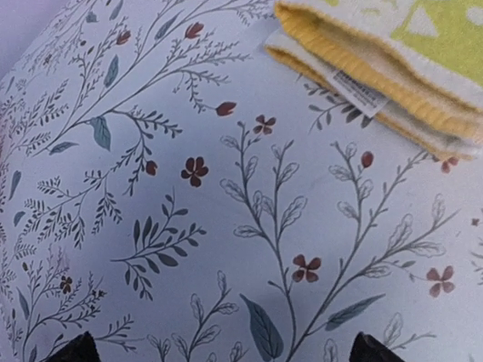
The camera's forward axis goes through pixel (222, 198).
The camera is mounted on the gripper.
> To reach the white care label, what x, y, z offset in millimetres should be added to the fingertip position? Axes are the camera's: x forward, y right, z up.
(32, 65, 97)
